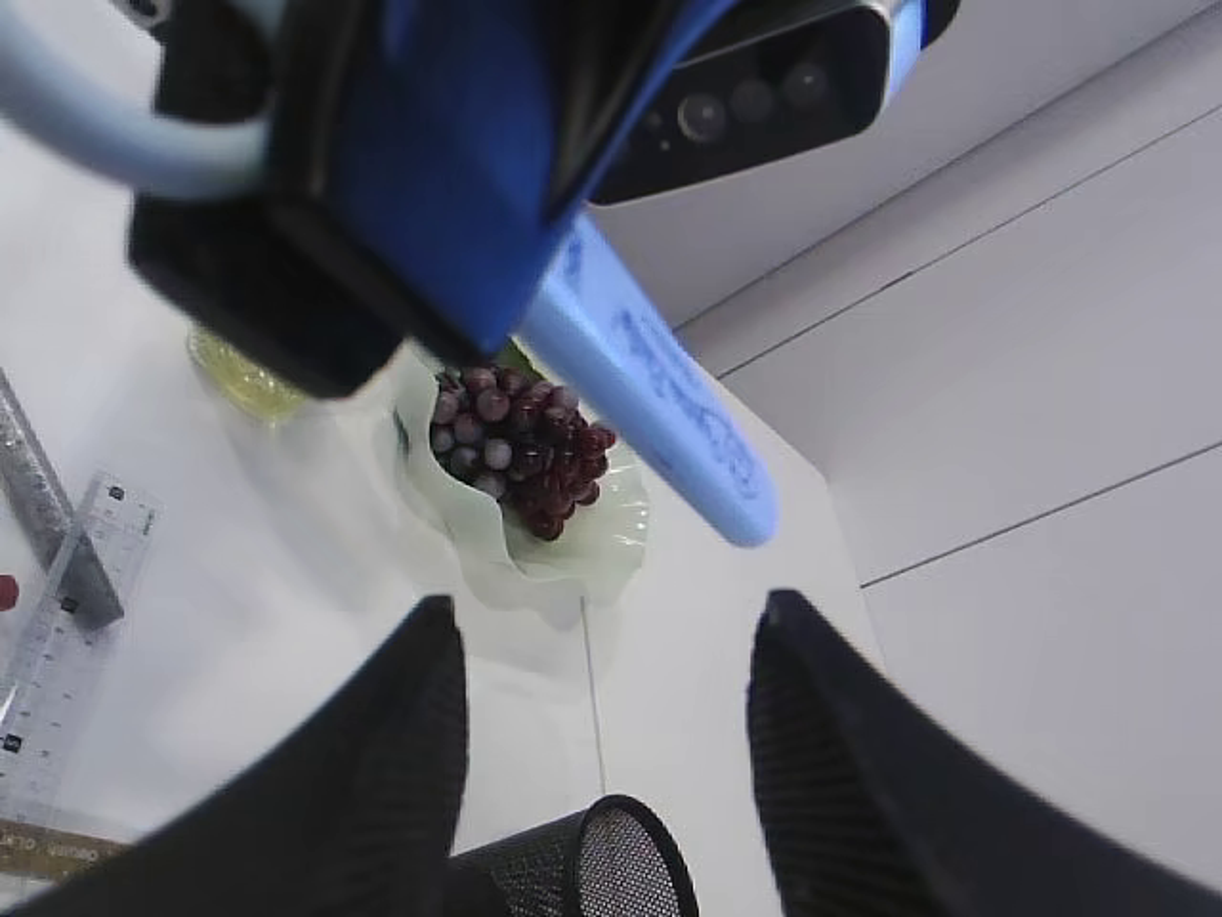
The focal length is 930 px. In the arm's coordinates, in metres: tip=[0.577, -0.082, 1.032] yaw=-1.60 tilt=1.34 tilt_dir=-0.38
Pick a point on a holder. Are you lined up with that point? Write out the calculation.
Holder: at (571, 860)
Where the gripper would land if lowered vertically: left of the picture
Gap right in the picture ≈ 0.209 m
Gap up in the picture ≈ 0.050 m
Picture right, in the arm's axes = (cos(yaw), sin(yaw)) = (cos(-1.60), sin(-1.60)) = (-0.029, -1.000)
Picture up, in the arm's axes = (-sin(yaw), cos(yaw)) = (1.000, -0.029)
Move = gap right × picture right + gap up × picture up = 0.209 × (-0.029, -1.000) + 0.050 × (1.000, -0.029) = (0.044, -0.210) m
New position = tip + move = (0.577, -0.082) + (0.044, -0.210) = (0.621, -0.292) m
Distance to move = √(0.044² + (-0.210)²) = 0.215 m
Lined up (within 0.02 m)? 0.215 ≥ 0.02, so no
